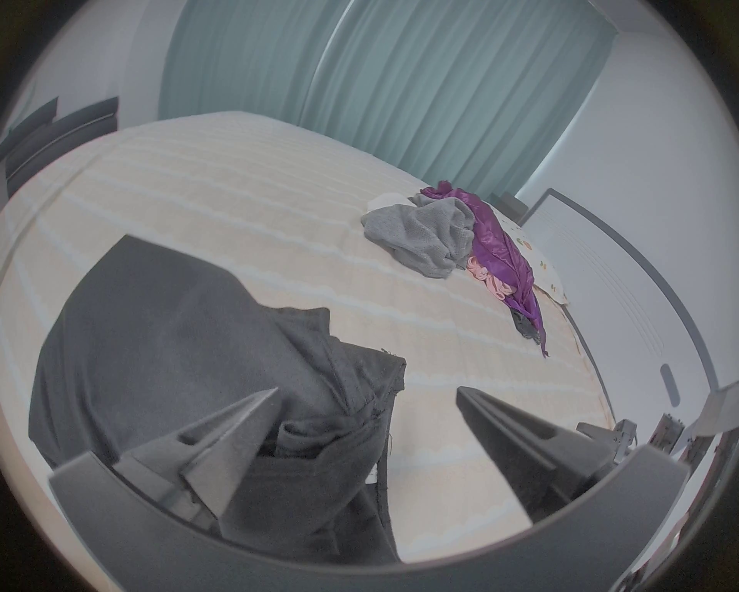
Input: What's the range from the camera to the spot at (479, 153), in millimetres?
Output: 1109mm
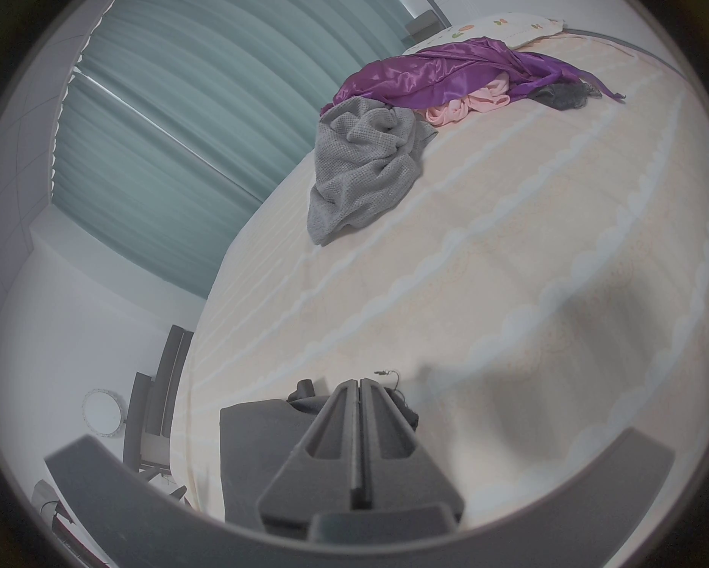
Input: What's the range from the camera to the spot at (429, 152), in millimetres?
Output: 225mm
